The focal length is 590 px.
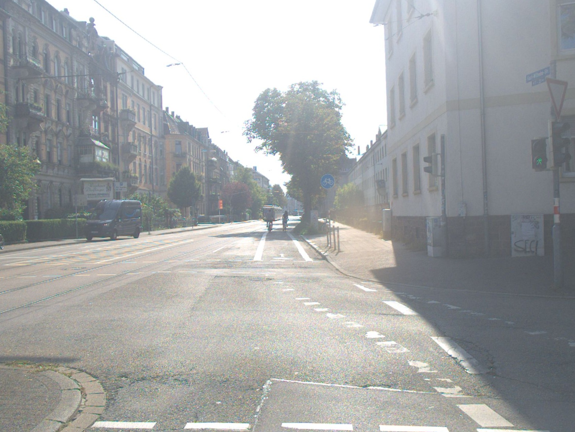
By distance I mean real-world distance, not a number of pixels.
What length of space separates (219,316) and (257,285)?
4.03 meters

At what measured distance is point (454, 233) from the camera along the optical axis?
53.2 ft

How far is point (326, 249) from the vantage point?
23109mm

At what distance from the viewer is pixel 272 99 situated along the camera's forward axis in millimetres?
56168

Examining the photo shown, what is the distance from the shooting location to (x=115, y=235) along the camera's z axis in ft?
133

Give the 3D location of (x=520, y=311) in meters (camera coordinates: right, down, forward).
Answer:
(3.39, 1.33, 8.56)

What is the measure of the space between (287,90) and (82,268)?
3851 cm

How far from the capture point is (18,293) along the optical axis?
39.9 feet

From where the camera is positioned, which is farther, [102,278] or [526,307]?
[102,278]

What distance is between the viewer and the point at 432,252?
17.1 metres

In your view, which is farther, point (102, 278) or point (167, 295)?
point (102, 278)

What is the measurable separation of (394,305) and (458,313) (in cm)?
110

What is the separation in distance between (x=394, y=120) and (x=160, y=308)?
19649mm

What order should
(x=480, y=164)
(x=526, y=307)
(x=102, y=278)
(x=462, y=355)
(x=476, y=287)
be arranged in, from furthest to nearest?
(x=480, y=164) → (x=102, y=278) → (x=476, y=287) → (x=526, y=307) → (x=462, y=355)

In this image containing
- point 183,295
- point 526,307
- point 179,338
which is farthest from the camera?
point 183,295

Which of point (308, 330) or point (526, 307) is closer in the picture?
point (308, 330)

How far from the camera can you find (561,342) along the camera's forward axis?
6504mm

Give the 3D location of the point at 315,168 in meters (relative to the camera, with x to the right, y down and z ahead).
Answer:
(2.16, -3.55, 46.04)

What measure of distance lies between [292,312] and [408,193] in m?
15.2

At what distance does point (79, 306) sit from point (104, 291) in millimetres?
1993

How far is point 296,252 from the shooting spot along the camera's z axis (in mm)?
23249

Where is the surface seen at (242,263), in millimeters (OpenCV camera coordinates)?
(-1363, 1366, 17844)

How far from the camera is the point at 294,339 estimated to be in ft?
22.6
